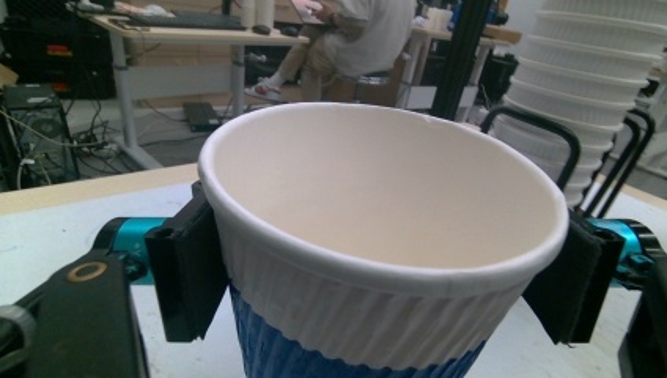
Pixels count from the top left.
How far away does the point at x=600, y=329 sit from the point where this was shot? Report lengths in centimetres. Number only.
24
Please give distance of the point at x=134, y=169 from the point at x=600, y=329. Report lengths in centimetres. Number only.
174
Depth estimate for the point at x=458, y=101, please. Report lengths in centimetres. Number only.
139
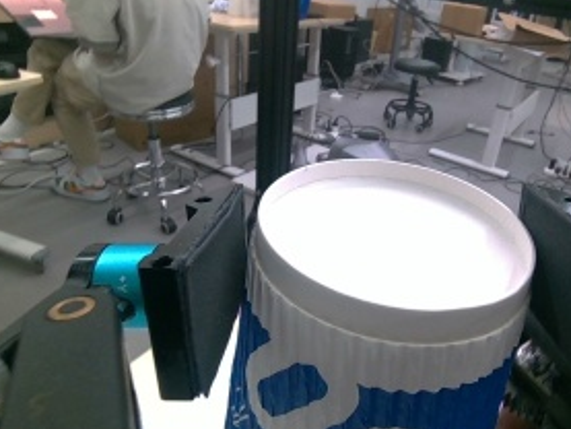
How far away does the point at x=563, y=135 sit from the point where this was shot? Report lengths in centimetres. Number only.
323
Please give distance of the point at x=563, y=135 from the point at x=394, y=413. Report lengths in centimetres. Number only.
387
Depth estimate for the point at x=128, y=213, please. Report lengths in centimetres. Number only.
193
